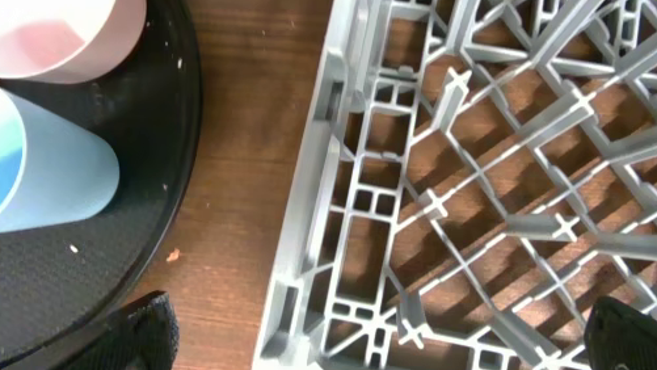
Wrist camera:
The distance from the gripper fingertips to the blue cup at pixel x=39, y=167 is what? roughly 19.6 cm
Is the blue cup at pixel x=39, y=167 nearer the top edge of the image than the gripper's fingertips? yes
